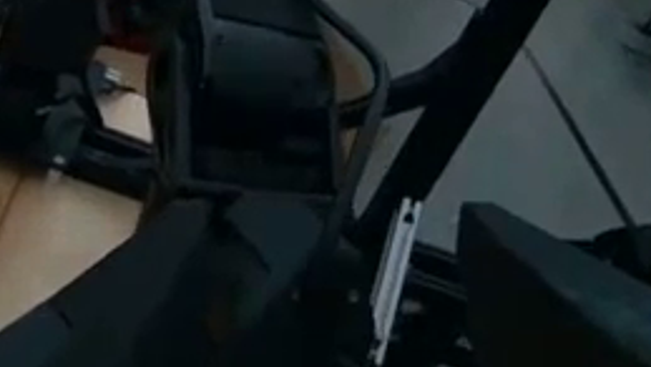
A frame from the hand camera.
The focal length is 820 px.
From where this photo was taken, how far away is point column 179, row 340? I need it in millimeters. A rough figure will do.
84 mm

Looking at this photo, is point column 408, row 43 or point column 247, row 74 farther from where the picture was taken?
Point column 408, row 43

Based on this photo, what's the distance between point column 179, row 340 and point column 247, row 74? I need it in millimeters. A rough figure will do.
252 mm

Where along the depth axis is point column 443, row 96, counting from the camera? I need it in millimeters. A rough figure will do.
735 mm

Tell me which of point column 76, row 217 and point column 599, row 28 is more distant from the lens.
Point column 599, row 28

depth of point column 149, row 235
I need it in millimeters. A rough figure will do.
93 mm

